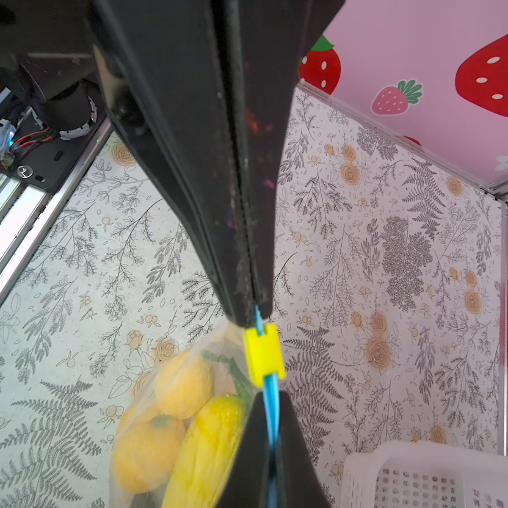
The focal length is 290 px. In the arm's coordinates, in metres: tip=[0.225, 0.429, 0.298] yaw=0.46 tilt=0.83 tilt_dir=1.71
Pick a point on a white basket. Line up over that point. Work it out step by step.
White basket: pixel (410, 475)
Where the gripper would land: (202, 367)
Offset right in the picture ≈ 0.297 m
Offset up in the picture ≈ -0.142 m
Picture right, in the arm's axes = (cos(yaw), sin(yaw)) = (cos(0.46), sin(0.46)) = (0.896, 0.444)
Picture up, in the arm's axes = (-sin(yaw), cos(yaw)) = (-0.444, 0.896)
Move = offset right × picture right + offset up × picture up = 0.297 × (0.896, 0.444) + (-0.142) × (-0.444, 0.896) = (0.329, 0.005) m
New position = tip + move = (0.225, 0.429) + (0.329, 0.005) = (0.554, 0.434) m
Length of the move = √(0.329² + 0.005²) = 0.329 m
Already lined up (within 0.02 m)? 0.329 ≥ 0.02, so no
